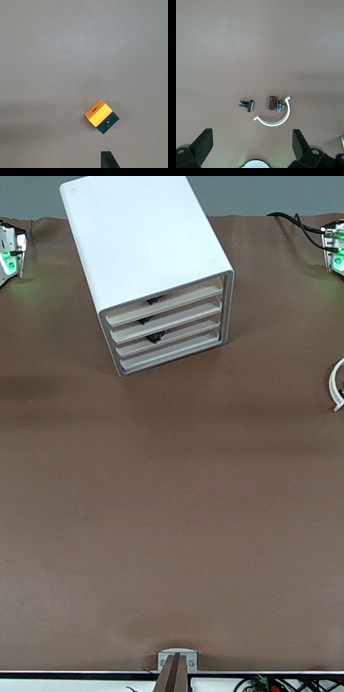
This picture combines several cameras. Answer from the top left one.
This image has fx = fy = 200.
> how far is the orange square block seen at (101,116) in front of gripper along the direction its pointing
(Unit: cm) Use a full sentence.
Depth-wise, along the approach, the orange square block seen at (101,116) lies in front of the fingers by 41.4 centimetres.
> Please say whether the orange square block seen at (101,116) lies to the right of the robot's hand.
Yes
